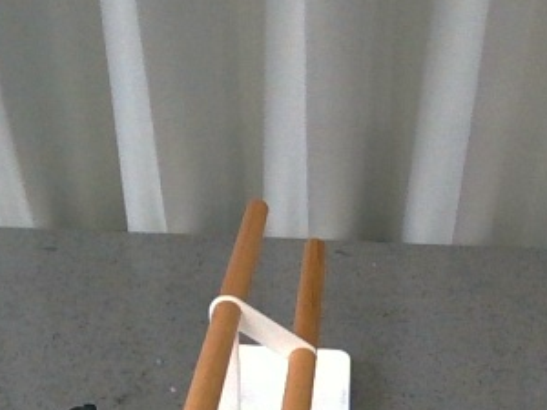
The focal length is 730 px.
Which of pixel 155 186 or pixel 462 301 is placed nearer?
pixel 462 301

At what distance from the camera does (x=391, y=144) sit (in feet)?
2.269

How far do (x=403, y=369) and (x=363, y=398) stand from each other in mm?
48

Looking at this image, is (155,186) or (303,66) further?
(155,186)

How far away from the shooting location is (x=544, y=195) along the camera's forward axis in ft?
2.306

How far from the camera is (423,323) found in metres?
0.596

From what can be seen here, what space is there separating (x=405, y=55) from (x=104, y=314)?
0.340m

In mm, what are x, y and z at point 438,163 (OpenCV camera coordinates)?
(152, -38, 669)

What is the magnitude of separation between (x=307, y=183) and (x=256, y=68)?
11.4 centimetres

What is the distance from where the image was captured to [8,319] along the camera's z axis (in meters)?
0.599

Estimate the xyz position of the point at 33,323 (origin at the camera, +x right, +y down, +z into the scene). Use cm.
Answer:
(-19.4, 9.7, 59.6)

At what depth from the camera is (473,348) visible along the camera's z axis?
22.11 inches

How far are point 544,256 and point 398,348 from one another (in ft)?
0.751

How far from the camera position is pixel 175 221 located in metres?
0.728

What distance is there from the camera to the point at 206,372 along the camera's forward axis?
31.0cm

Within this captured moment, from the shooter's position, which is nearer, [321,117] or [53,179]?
[321,117]

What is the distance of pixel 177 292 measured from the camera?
637 millimetres

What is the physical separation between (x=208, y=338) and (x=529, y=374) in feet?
0.996

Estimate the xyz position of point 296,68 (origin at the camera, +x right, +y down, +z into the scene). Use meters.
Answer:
(0.021, -0.117, 0.645)

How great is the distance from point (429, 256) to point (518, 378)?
19.5 centimetres

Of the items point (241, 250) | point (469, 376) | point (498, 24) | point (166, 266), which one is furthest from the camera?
point (166, 266)

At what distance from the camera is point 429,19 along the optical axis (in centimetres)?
62.4

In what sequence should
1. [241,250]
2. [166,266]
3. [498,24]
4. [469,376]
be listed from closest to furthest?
[241,250], [469,376], [498,24], [166,266]
